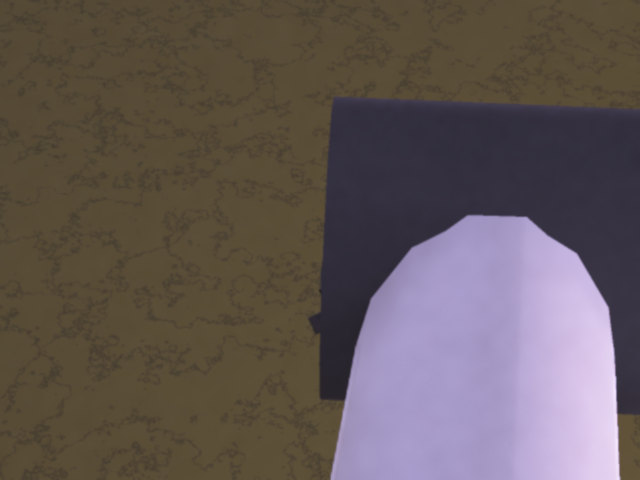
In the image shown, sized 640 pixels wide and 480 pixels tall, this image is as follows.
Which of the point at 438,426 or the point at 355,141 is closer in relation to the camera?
the point at 438,426

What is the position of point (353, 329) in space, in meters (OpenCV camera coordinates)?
(0.011, 0.029, 0.467)

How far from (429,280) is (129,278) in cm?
158.5

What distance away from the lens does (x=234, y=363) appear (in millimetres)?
1880

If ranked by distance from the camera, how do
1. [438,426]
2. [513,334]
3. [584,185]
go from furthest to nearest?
[584,185] → [513,334] → [438,426]

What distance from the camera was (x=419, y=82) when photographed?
2340 millimetres

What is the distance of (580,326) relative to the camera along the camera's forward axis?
1.409 ft

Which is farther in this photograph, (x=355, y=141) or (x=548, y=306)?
(x=355, y=141)

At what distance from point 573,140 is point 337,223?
85 millimetres

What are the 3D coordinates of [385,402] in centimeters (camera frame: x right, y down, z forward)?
(1.8, 4.5, 40.0)

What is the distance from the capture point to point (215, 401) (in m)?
1.832

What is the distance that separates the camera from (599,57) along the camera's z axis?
7.865ft

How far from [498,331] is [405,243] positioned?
0.058 meters

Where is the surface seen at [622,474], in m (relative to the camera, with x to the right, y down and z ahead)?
(0.369, 0.286, 1.753)

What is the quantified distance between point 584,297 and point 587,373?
3.5cm

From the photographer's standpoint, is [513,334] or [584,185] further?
[584,185]

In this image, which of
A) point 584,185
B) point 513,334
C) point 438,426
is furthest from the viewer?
point 584,185

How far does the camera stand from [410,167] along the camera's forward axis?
1.531 ft

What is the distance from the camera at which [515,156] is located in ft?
1.541

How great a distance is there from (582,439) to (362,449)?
0.196ft

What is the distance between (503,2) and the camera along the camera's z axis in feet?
8.255

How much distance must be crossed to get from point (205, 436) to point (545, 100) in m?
0.862

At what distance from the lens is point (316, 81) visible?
92.07 inches
